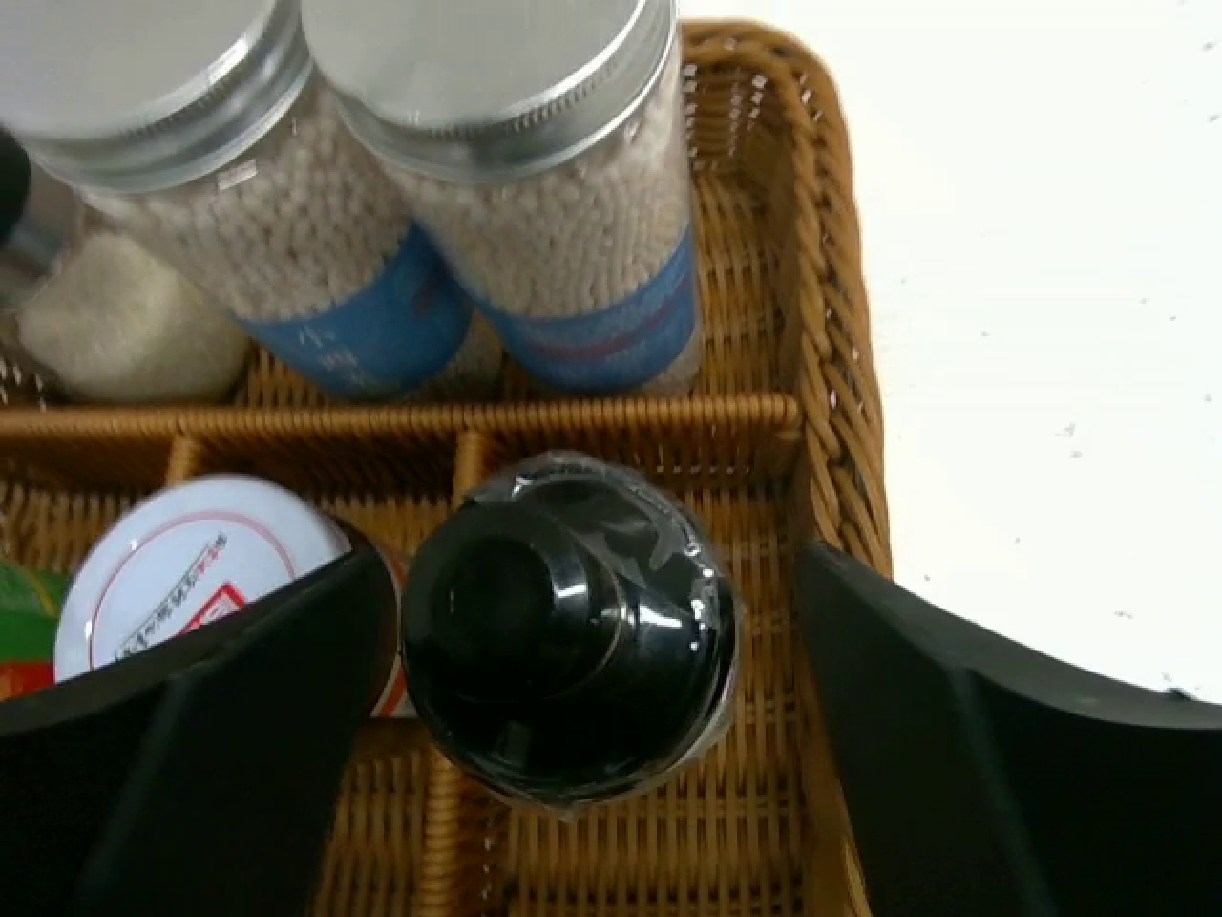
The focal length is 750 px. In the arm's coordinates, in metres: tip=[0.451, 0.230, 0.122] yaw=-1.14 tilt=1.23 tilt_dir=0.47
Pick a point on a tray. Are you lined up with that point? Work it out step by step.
Tray: pixel (774, 447)
Where the gripper would land if lowered vertically: (589, 562)
Offset right in the picture ≈ 0.043 m
Offset up in the picture ≈ 0.041 m
Picture right, in the arm's axes = (cos(yaw), sin(yaw)) = (cos(-1.14), sin(-1.14)) = (0.418, -0.909)
Picture up, in the arm's axes = (-sin(yaw), cos(yaw)) = (0.909, 0.418)
Move = offset right × picture right + offset up × picture up = 0.043 × (0.418, -0.909) + 0.041 × (0.909, 0.418) = (0.055, -0.022) m
New position = tip + move = (0.451, 0.230) + (0.055, -0.022) = (0.506, 0.208) m
Distance to move = √(0.055² + (-0.022)²) = 0.059 m
Lined up (within 0.02 m)? 0.059 ≥ 0.02, so no
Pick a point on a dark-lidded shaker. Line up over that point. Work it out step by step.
Dark-lidded shaker: pixel (569, 606)
Where the gripper would land if lowered vertically: (589, 562)
Offset right in the picture ≈ 0.005 m (as if seen from straight overhead; perspective puts the point's pixel left of the landing spot)
Offset up in the picture ≈ -0.018 m
Picture right, in the arm's axes = (cos(yaw), sin(yaw)) = (cos(-1.14), sin(-1.14)) = (0.418, -0.909)
Picture up, in the arm's axes = (-sin(yaw), cos(yaw)) = (0.909, 0.418)
Move = offset right × picture right + offset up × picture up = 0.005 × (0.418, -0.909) + (-0.018) × (0.909, 0.418) = (-0.014, -0.012) m
New position = tip + move = (0.451, 0.230) + (-0.014, -0.012) = (0.437, 0.218) m
Distance to move = √((-0.014)² + (-0.012)²) = 0.018 m
Already lined up (within 0.02 m)? 0.018 < 0.02, so yes
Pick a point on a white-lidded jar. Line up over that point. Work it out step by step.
White-lidded jar: pixel (524, 119)
Where the gripper would land if lowered vertically: (589, 562)
Offset right in the picture ≈ 0.001 m
Offset up in the picture ≈ 0.050 m
Picture right, in the arm's axes = (cos(yaw), sin(yaw)) = (cos(-1.14), sin(-1.14)) = (0.418, -0.909)
Picture up, in the arm's axes = (-sin(yaw), cos(yaw)) = (0.909, 0.418)
Move = offset right × picture right + offset up × picture up = 0.001 × (0.418, -0.909) + 0.050 × (0.909, 0.418) = (0.046, 0.020) m
New position = tip + move = (0.451, 0.230) + (0.046, 0.020) = (0.497, 0.250) m
Distance to move = √(0.046² + 0.020²) = 0.050 m
Already lined up (within 0.02 m)? 0.050 ≥ 0.02, so no
